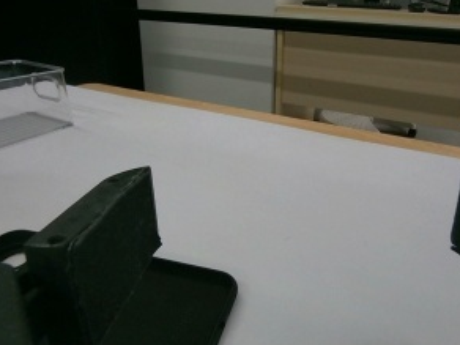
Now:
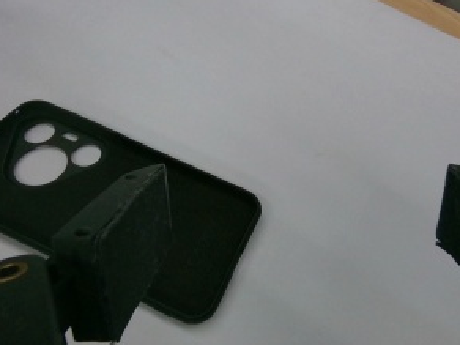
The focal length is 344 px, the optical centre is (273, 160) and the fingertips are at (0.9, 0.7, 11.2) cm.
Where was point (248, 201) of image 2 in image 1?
[223, 282]
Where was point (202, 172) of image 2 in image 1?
[175, 262]
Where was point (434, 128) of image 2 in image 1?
[388, 206]
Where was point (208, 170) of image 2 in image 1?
[182, 261]
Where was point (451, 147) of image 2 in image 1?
[409, 217]
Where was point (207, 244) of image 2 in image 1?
[184, 329]
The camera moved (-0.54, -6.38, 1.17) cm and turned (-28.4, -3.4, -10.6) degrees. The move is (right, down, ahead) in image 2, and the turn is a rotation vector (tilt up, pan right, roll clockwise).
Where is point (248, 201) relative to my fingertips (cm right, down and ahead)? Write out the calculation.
Match in image 1: (223, 282)
Lens distortion: small
With the camera's turn undone = (223, 282) rotated by (28.4, 3.4, 10.6) degrees = (241, 98)
Shift in y = 98 - 201 = -103 px
Pixels from centre = 98 - 160 = -62 px
Depth = (focal length * move down - pixels from centre * move ahead) / shift = (344 * (-6.38) - (-62) * 1.17) / (-103) = (-2194.72 - (-72.54)) / (-103) = -2122.18 / (-103) = 20.6 cm
Right of the camera = (x - centre x) * depth / focal length = (248 - 273) * 20.6 / 344 = -1.5 cm
Down from the camera = (y - centre y) * depth / focal length = (201 - 160) * 20.6 / 344 = 2.5 cm
From the fingertips = (right, down, depth) - fingertips = (-1.5, 2.5, 20.6) - (0.9, 0.7, 11.2) = (-2.4, 1.8, 9.4) cm
If I closed now, would that point be between the fingertips? no
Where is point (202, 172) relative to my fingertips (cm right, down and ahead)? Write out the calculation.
Match in image 1: (175, 262)
Lens distortion: small
With the camera's turn undone = (175, 262) rotated by (28.4, 3.4, 10.6) degrees = (197, 71)
Shift in y = 71 - 172 = -101 px
Pixels from centre = 71 - 160 = -89 px
Depth = (focal length * move down - pixels from centre * move ahead) / shift = (344 * (-6.38) - (-89) * 1.17) / (-101) = (-2194.72 - (-104.13)) / (-101) = -2090.59 / (-101) = 20.7 cm
Right of the camera = (x - centre x) * depth / focal length = (202 - 273) * 20.7 / 344 = -4.3 cm
Down from the camera = (y - centre y) * depth / focal length = (172 - 160) * 20.7 / 344 = 0.7 cm
From the fingertips = (right, down, depth) - fingertips = (-4.3, 0.7, 20.7) - (0.9, 0.7, 11.2) = (-5.2, 0.0, 9.5) cm
If I closed now, would that point be between the fingertips? no
